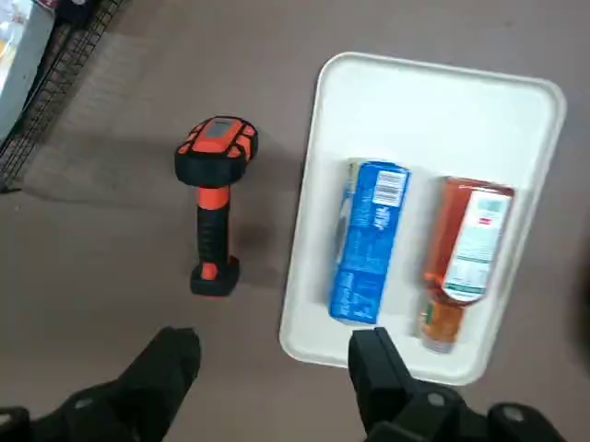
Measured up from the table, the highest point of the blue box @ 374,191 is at 0.058 m.
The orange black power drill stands 0.092 m high.
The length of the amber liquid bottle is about 0.199 m.
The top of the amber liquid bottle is 0.062 m above the table.
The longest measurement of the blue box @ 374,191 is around 0.176 m.
